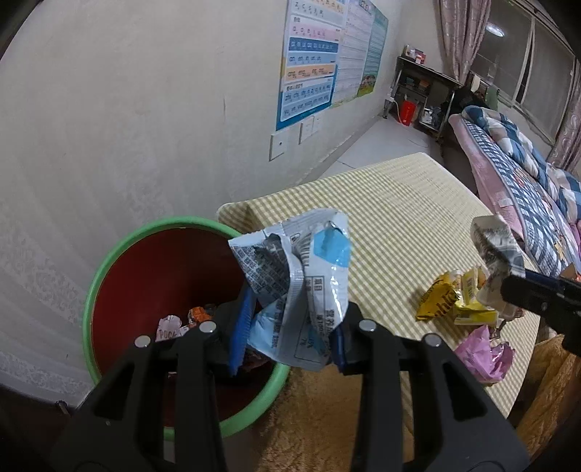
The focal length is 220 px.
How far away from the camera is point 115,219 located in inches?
12.04

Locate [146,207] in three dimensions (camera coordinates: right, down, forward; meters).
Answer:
(-0.272, -0.042, 0.361)

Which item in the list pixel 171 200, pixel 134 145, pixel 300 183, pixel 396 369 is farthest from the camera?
pixel 300 183

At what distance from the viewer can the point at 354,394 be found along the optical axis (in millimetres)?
154

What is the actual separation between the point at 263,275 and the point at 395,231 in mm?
280

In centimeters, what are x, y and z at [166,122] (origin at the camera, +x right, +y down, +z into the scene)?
(-21.0, -18.5, 31.1)

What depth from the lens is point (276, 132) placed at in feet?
2.048

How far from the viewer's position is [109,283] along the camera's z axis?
0.209 metres

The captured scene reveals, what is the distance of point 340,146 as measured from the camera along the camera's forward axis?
4.055 ft

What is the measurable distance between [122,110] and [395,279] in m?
0.457

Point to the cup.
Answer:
(496, 251)

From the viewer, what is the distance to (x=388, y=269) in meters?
0.275

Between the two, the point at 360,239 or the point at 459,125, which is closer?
the point at 360,239

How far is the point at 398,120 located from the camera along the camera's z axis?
6.712ft

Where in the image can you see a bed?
(516, 163)

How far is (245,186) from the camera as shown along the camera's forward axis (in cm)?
63.3

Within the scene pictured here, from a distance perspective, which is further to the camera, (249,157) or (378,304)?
(249,157)

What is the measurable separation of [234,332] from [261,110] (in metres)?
0.557

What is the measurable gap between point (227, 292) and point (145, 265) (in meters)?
0.139

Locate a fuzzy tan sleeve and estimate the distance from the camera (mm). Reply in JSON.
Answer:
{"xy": [327, 418], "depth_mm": 133}
